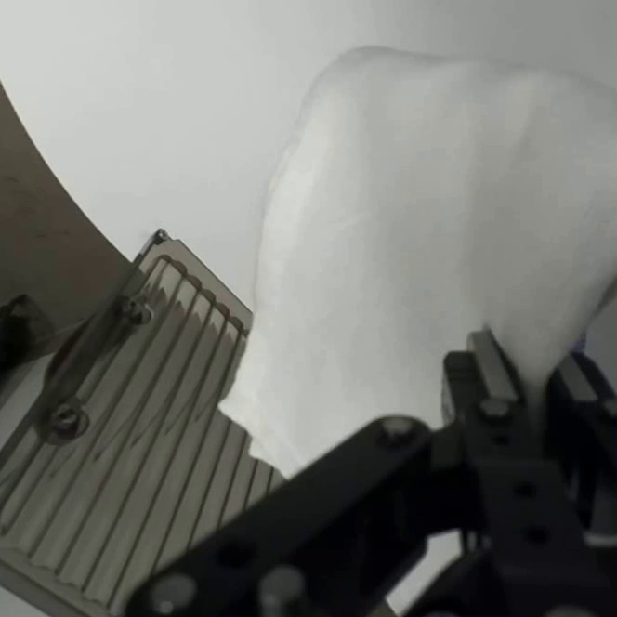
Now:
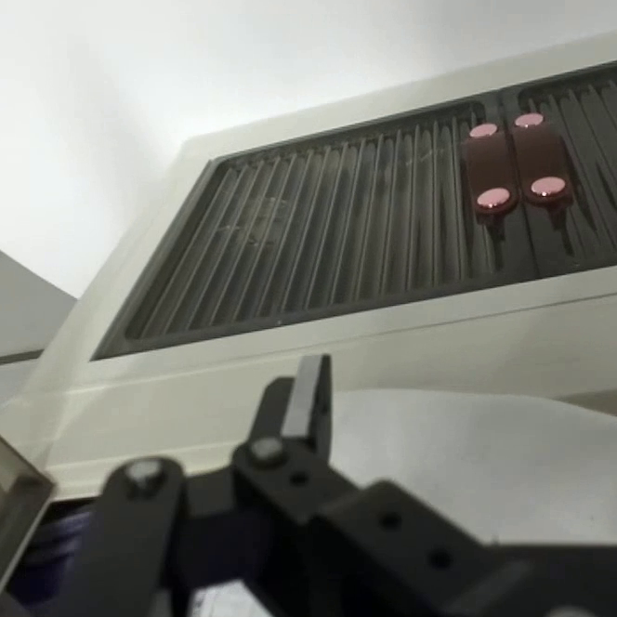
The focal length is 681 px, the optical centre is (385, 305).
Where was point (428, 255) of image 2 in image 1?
hidden
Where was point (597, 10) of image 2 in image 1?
out of view
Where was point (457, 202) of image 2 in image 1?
hidden
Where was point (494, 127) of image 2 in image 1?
hidden
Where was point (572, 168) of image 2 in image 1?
out of view
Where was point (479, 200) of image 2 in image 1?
hidden
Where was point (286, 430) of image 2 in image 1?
on the gripper
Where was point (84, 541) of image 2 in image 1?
on the gripper
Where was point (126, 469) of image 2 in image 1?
on the gripper
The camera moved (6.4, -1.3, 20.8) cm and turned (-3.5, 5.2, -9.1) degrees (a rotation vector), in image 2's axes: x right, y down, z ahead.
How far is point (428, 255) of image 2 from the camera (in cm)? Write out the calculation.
In image 1: hidden, so can't triangulate
Depth by eye ≈ 30.8 cm
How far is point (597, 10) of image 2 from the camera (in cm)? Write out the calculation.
In image 1: out of view, so can't triangulate
Depth by eye ≈ 43.9 cm
